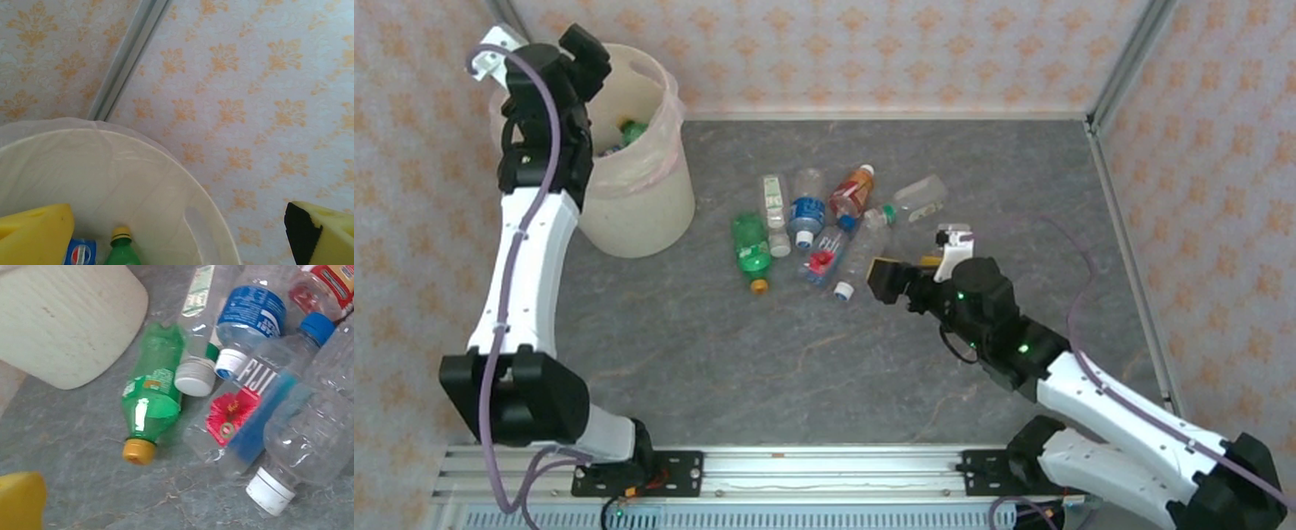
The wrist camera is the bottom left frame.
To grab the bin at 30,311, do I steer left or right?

Pretty sure it's left.

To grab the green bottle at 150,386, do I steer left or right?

Pretty sure it's left.

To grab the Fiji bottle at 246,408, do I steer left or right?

Pretty sure it's right.

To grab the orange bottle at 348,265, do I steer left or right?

Pretty sure it's right.

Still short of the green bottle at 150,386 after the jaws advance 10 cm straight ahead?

yes

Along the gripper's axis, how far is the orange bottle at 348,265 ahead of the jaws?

0.248 m from the fingertips.

